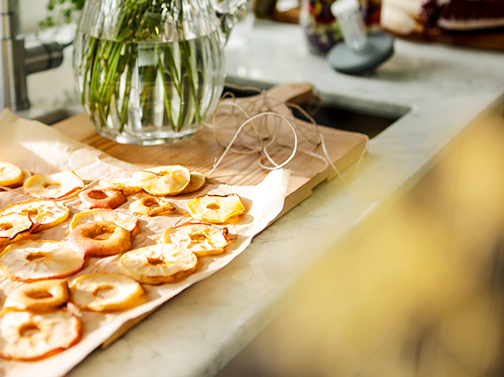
<question>Kindly provide the distance between the kitchen faucet at x=7, y=25 and the stainless steel sink at x=330, y=110. Give it in inches.</question>
<answer>15.6 inches</answer>
<question>Tell me how far it is between the glass vase at x=156, y=39 and the wooden serving board at x=235, y=162. Give it in inches.</question>
<answer>5.4 inches</answer>
